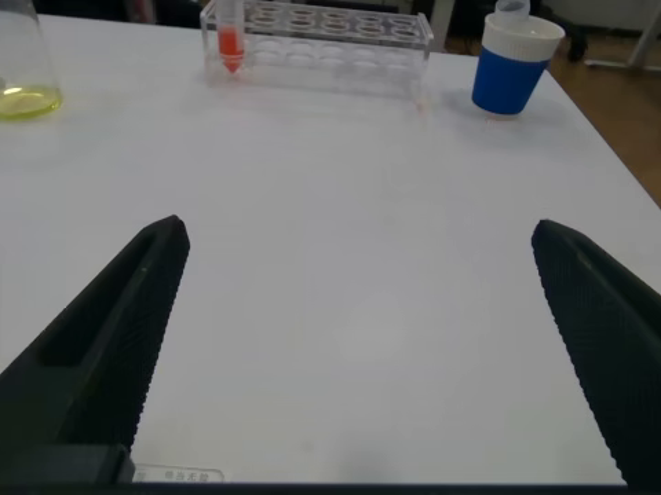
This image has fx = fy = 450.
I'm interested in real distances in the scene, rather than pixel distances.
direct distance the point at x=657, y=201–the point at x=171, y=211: 193.0 cm
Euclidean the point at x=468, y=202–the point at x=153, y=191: 25.8 cm
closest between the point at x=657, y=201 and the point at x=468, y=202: the point at x=468, y=202
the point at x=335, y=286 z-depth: 29.8 cm
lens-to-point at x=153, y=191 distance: 35.2 cm
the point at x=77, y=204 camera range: 33.4 cm
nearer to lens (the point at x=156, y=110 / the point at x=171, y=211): the point at x=171, y=211
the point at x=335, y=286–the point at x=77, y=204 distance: 20.6 cm
